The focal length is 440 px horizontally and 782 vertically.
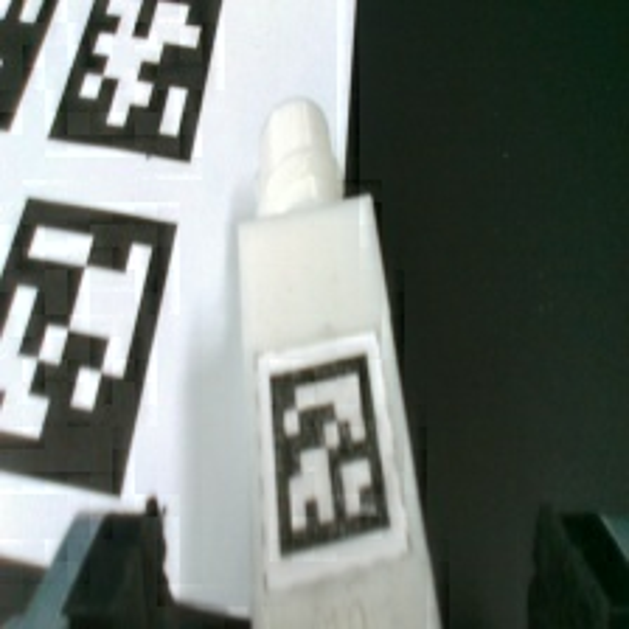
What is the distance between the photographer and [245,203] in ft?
0.448

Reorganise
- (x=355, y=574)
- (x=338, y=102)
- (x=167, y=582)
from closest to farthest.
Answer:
(x=355, y=574) → (x=167, y=582) → (x=338, y=102)

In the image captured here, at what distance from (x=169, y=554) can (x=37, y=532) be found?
0.032 meters

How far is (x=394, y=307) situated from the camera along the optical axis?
126mm

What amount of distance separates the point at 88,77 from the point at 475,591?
0.150 meters

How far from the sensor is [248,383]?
8.5 cm

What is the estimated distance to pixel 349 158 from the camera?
14.3 centimetres

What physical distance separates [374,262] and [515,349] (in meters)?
0.052

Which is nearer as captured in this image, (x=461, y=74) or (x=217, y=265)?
(x=217, y=265)

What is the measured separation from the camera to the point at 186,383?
0.386 feet

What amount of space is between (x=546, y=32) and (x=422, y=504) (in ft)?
0.377

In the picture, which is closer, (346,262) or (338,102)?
(346,262)

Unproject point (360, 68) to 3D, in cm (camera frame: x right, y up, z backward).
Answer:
(1.5, 4.8, -15.6)

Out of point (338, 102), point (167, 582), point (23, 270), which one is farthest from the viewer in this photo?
point (338, 102)

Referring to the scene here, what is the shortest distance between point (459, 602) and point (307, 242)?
58mm

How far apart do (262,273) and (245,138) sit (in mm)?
61

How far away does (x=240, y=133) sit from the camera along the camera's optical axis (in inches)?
5.74

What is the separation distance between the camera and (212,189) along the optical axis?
0.454 ft

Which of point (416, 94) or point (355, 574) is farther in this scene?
point (416, 94)

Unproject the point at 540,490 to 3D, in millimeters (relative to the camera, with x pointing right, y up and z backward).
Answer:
(54, -25, -110)

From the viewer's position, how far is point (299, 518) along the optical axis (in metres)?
0.077

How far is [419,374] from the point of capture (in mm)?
119

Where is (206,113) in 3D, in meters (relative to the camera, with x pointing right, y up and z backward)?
(-0.038, 0.037, -0.149)
